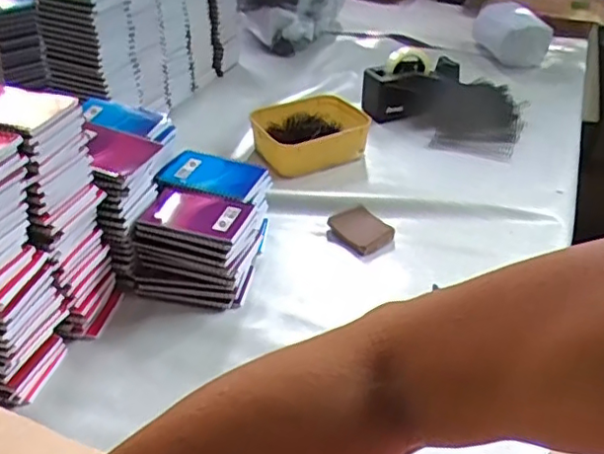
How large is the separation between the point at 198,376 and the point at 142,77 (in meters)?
0.697

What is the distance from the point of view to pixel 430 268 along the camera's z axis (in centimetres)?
88.8

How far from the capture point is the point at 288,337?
0.746 m

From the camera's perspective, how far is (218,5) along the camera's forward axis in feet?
4.601

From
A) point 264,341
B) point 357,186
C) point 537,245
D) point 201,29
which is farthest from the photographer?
point 201,29

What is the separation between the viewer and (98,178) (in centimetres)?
72.4

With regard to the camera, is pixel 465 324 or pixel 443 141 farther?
pixel 443 141

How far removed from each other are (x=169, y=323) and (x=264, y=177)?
0.251 m

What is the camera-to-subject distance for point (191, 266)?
0.786 m

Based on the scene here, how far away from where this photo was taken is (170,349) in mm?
728

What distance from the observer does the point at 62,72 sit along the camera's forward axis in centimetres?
112.3

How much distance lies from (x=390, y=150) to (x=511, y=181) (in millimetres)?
227

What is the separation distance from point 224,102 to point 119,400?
0.886m

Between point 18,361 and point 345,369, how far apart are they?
1.746ft

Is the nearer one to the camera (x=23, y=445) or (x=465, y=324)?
(x=465, y=324)

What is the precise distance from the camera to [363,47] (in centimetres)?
168.7

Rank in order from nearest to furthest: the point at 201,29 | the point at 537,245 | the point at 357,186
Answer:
1. the point at 537,245
2. the point at 357,186
3. the point at 201,29

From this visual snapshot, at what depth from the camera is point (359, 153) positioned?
115.2 cm

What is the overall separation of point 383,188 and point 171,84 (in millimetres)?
527

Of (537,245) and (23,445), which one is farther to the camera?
(537,245)

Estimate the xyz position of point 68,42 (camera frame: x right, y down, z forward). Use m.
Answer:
(-0.410, -0.323, 1.075)

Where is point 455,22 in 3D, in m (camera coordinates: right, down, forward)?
(0.467, -0.624, 1.863)

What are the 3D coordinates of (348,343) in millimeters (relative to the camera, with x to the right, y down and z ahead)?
(17, 43, 224)
